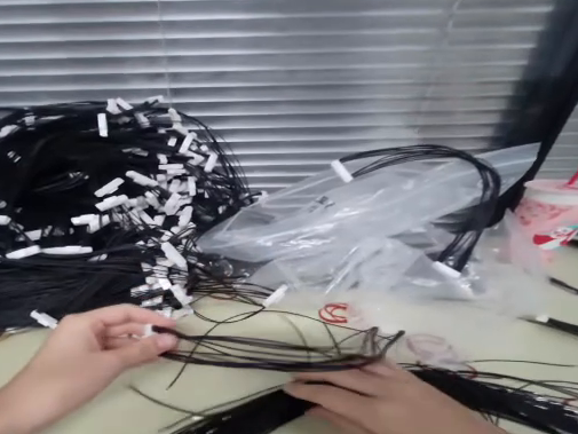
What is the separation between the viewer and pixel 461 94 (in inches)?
32.61

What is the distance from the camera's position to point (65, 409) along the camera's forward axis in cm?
15.1

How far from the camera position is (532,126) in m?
0.629

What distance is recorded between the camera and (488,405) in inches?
10.20

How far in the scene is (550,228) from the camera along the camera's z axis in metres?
0.530

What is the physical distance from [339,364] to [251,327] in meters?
0.156

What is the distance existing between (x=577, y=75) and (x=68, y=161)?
0.639m

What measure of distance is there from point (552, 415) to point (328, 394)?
0.567ft

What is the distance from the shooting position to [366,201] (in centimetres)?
40.5

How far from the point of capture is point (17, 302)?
286 millimetres

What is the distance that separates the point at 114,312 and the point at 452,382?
26.7 centimetres

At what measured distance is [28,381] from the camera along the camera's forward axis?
153 millimetres

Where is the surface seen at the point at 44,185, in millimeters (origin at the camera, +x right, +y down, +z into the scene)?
(-258, -45, 362)

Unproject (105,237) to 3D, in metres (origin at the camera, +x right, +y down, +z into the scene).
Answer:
(-0.181, 0.025, 0.335)

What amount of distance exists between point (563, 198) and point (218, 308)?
442 millimetres

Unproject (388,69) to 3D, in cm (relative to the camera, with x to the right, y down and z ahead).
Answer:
(16.2, -32.8, 79.9)

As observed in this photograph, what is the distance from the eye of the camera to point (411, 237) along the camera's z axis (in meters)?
0.422
